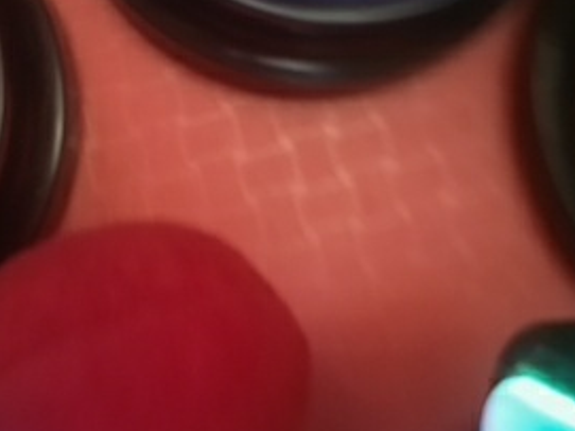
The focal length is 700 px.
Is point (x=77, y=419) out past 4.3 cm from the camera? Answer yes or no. Yes
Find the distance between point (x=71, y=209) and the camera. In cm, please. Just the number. 12
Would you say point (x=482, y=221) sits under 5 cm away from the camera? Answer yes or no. No
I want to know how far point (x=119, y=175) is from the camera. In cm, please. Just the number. 12
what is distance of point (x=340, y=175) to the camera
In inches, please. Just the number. 5
